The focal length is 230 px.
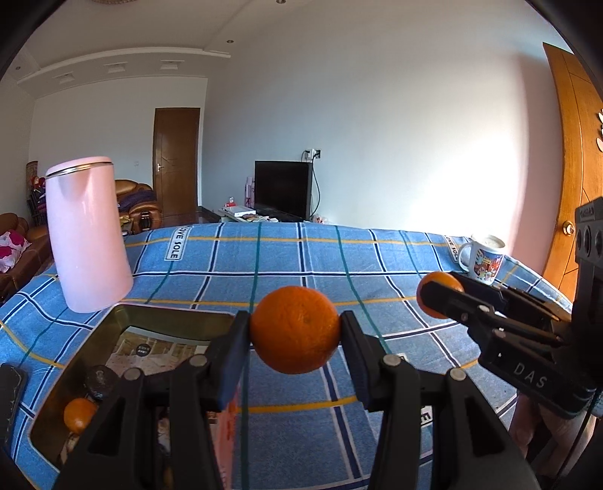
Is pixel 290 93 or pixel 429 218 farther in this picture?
pixel 290 93

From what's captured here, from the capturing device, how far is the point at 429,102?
0.921 meters

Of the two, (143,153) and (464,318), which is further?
(143,153)

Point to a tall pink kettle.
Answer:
(88, 241)

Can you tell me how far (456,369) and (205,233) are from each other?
431 mm

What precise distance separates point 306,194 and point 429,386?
1.665m

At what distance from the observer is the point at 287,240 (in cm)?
43.0

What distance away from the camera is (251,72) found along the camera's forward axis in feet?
7.052

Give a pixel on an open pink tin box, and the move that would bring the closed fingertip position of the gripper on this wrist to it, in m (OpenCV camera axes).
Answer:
(169, 313), offset (-0.130, 0.022, 0.079)

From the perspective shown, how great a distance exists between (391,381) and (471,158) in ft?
4.332

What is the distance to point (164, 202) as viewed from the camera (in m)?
3.743

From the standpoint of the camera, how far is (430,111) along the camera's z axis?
3.087 feet

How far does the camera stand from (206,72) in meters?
2.939

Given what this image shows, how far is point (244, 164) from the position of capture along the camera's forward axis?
2635 millimetres

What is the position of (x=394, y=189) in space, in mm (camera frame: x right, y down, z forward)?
(610, -423, 1285)

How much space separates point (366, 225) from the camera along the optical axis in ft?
4.929

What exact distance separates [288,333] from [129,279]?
33.7 cm

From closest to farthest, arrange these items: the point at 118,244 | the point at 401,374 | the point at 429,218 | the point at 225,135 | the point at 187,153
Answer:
the point at 401,374, the point at 118,244, the point at 429,218, the point at 225,135, the point at 187,153

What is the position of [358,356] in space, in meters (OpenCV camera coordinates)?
(0.025, 0.038, 0.082)
